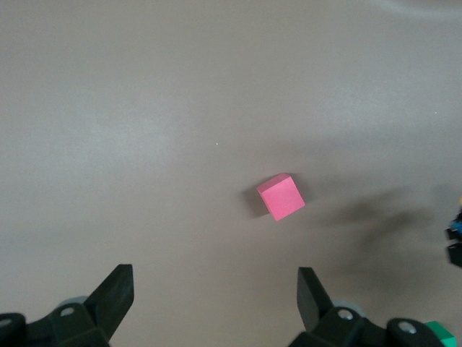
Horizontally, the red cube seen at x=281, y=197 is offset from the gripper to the right.
